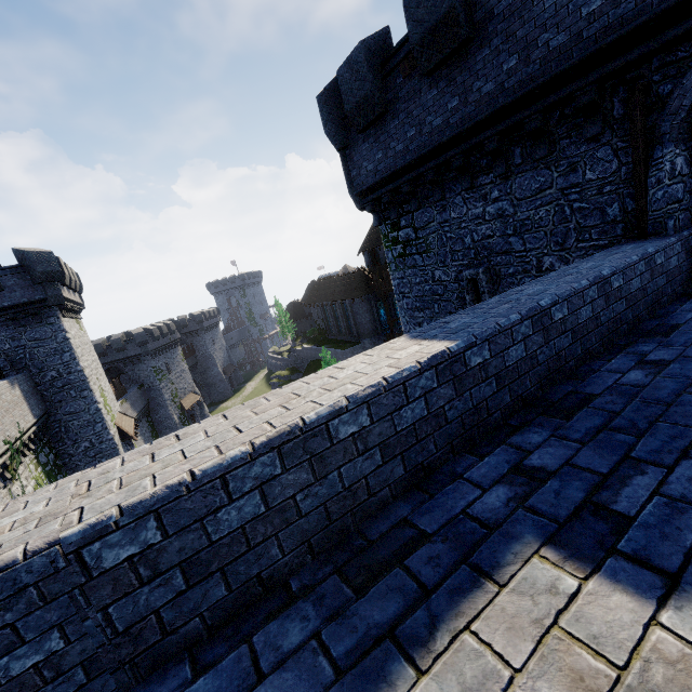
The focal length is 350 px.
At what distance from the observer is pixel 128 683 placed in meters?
1.94

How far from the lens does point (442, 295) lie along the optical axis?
11.3 meters

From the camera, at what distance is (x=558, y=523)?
228cm

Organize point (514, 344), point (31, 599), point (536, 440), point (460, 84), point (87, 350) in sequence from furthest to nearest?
point (87, 350)
point (460, 84)
point (514, 344)
point (536, 440)
point (31, 599)

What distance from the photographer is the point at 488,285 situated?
9.62m

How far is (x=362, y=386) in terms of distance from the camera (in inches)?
107

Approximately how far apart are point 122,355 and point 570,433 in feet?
171

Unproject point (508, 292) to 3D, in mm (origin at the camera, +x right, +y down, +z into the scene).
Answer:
(2315, -761, 4922)

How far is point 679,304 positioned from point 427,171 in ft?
22.1

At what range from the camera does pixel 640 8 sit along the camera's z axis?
539 centimetres

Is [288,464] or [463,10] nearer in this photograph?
[288,464]

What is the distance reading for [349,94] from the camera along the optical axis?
1041 cm

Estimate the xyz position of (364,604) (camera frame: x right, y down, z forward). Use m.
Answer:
(0.11, 1.54, 2.06)

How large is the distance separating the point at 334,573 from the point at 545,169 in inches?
348

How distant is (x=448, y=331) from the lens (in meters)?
3.70

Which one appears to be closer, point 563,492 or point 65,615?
point 65,615

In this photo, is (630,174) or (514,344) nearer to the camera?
(514,344)

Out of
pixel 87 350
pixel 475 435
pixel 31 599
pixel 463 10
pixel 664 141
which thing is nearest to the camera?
pixel 31 599

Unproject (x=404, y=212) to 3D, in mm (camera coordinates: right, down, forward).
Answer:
(1960, -4441, 11508)

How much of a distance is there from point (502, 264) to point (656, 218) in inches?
131

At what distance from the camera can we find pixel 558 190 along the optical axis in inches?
299

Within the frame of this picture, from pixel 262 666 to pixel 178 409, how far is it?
54.1m

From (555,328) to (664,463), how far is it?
1.83 meters
